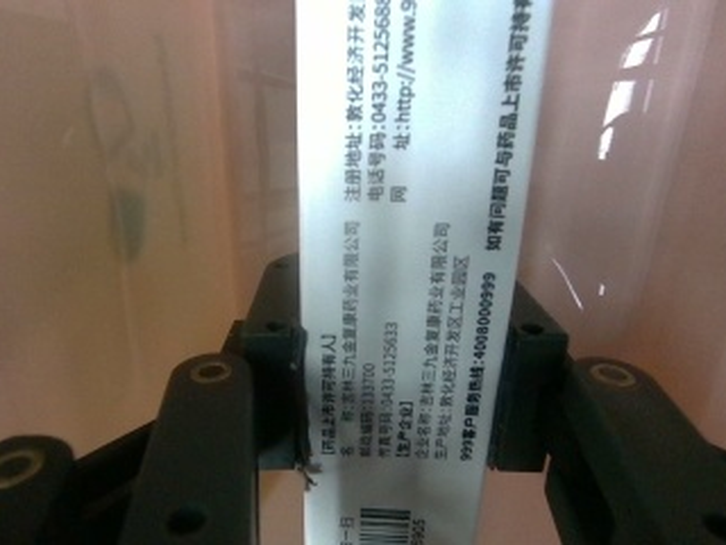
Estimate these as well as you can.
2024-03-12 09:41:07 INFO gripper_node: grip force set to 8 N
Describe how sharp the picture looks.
Somewhat soft and grainy.

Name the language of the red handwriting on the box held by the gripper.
It's black printed text, mostly Chinese.

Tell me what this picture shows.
A black two-fingered gripper holds a white box printed with Chinese text and a barcode, in front of a shiny, pinkish-orange background.

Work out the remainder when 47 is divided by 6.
The remainder is 5.

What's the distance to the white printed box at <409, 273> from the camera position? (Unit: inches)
2.8 inches

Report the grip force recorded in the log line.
8 N

